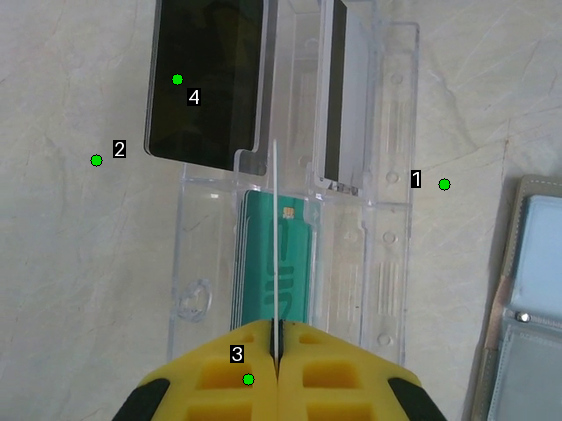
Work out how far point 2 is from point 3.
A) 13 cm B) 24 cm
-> B)
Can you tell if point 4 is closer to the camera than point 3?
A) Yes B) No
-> B)
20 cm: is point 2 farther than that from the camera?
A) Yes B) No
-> A)
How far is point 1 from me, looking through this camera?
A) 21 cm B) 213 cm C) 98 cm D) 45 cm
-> A)
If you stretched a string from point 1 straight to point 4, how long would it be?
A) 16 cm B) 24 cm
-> A)
